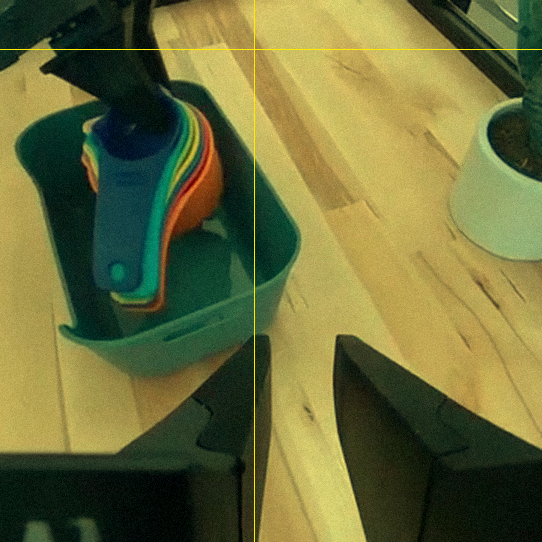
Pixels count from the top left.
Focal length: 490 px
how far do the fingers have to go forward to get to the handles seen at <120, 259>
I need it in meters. 0.179 m
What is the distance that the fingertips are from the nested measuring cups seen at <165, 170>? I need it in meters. 0.220 m
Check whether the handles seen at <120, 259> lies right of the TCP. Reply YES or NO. NO
